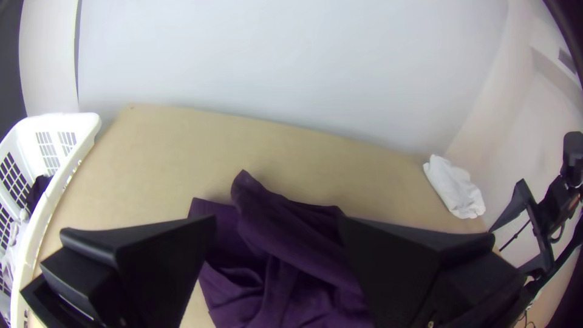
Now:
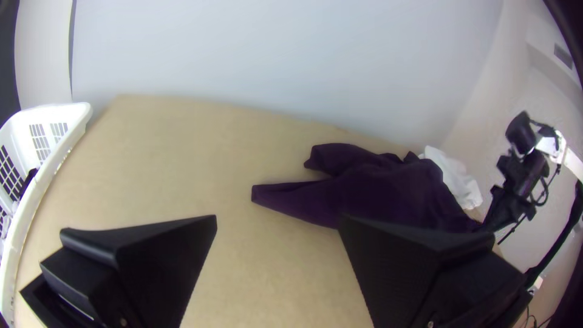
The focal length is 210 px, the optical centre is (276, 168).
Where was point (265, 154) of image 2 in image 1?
[274, 168]
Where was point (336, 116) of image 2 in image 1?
[342, 125]
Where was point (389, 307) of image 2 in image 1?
on the gripper
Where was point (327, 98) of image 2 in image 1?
[333, 107]
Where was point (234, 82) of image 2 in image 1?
[241, 91]
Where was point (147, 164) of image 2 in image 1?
[159, 178]
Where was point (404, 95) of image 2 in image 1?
[409, 104]
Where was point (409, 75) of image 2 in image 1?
[414, 84]
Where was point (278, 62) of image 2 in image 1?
[285, 72]
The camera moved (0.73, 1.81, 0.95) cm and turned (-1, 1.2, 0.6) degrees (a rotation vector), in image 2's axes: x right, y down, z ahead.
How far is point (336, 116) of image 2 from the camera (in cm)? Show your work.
Match in image 1: (342, 125)
Lens distortion: small
With the camera's turn undone = (342, 125) rotated by (1, -1.2, -0.6) degrees = (337, 121)
Disparity in y = 121 - 116 = 5 px, too small to triangulate
Depth by eye ≈ 76.5 cm
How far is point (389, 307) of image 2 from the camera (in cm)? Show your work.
Match in image 1: it moves with the camera, so can't triangulate
Depth by eye ≈ 5.7 cm
